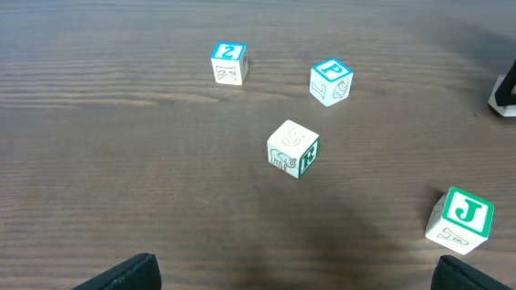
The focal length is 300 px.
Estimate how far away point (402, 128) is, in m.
0.28
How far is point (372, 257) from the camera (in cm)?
20.8
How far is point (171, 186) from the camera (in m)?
0.24
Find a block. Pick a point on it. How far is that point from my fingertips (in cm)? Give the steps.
Where the fingertips would meet: at (290, 270), depth ≈ 9.5 cm
Block: at (461, 218), depth ≈ 19.3 cm
Forward = object depth − fingertip depth = 19.3 − 9.5 = 9.8 cm
Right of the fingertips ≈ 11.1 cm
Down from the fingertips ≈ 0.1 cm
Straight-line distance = √(forward² + right² + down²) = √(9.8² + 11.1² + 0.1²) = 14.8 cm
